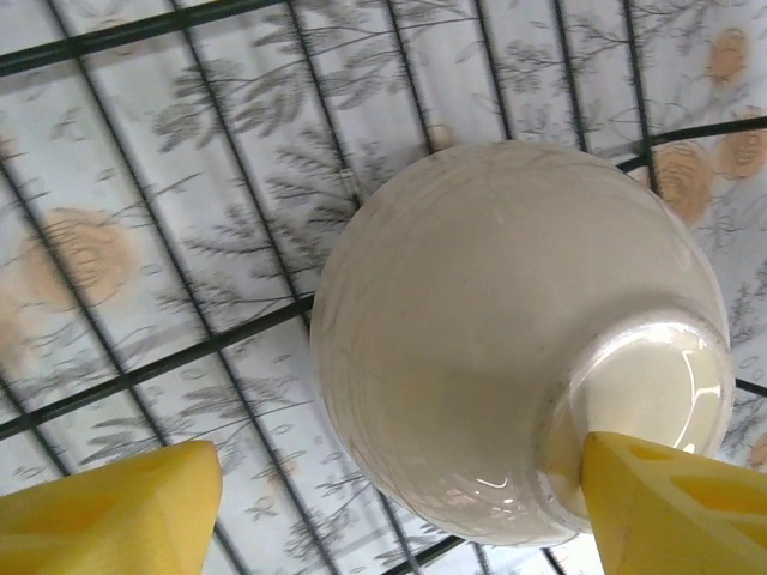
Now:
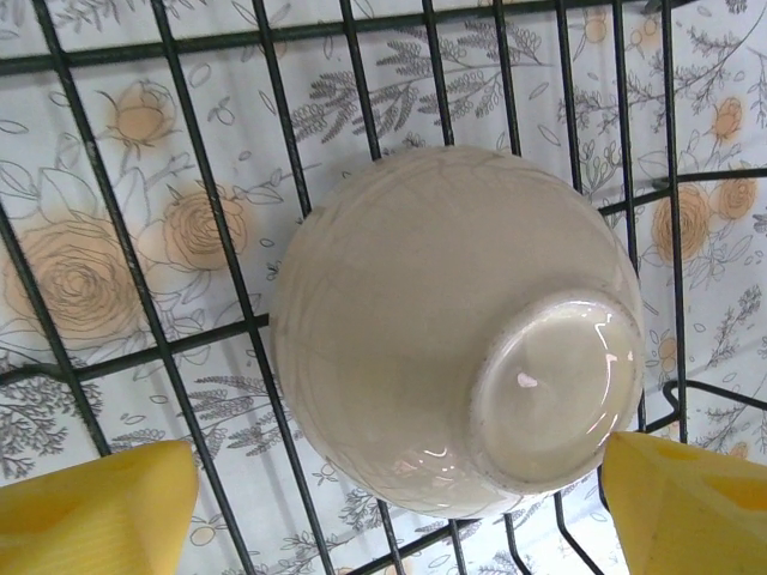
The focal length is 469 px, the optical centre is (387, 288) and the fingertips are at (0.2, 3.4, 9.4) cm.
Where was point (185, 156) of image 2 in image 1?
[36, 182]
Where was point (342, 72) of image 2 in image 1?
[210, 61]
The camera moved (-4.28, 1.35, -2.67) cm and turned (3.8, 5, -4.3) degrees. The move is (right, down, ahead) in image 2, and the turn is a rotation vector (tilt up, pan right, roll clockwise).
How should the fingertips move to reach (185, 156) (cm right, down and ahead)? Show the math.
Same point in image 1: (36, 182)
Lens distortion: small
Without the rotation = (36, 182) rotated by (-3.8, -5, 4.3) degrees = (-18, 179)
Disparity in x = -18 - 185 = -203 px
Pixels from centre = -18 - 387 = -405 px
Depth = (focal length * move right - pixels from centre * move ahead) / disparity = (469 * (-4.28) - (-405) * (-2.67)) / (-203) = (-2007.32 - 1081.35) / (-203) = -3088.67 / (-203) = 15.2 cm
Right of the camera = (x - centre x) * depth / focal length = (185 - 387) * 15.2 / 469 = -6.5 cm
Down from the camera = (y - centre y) * depth / focal length = (156 - 288) * 15.2 / 469 = -4.3 cm
From the fingertips = (right, down, depth) - fingertips = (-6.5, -4.3, 15.2) - (0.2, 3.4, 9.4) = (-6.7, -7.7, 5.8) cm
If I closed now, would that point be between the fingertips? no
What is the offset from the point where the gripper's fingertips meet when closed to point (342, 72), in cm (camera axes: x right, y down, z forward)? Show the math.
Same point in image 1: (210, 61)
Lens distortion: small
Without the rotation = (210, 61) rotated by (-3.8, -5, 4.3) degrees = (185, 77)
Disparity in x = 185 - 342 = -157 px
Pixels from centre = 185 - 387 = -202 px
Depth = (focal length * move right - pixels from centre * move ahead) / disparity = (469 * (-4.28) - (-202) * (-2.67)) / (-157) = (-2007.32 - 539.34) / (-157) = -2546.66 / (-157) = 16.2 cm
Right of the camera = (x - centre x) * depth / focal length = (342 - 387) * 16.2 / 469 = -1.6 cm
Down from the camera = (y - centre y) * depth / focal length = (72 - 288) * 16.2 / 469 = -7.5 cm
From the fingertips = (right, down, depth) - fingertips = (-1.6, -7.5, 16.2) - (0.2, 3.4, 9.4) = (-1.8, -10.9, 6.8) cm
If I closed now, would that point be between the fingertips? no
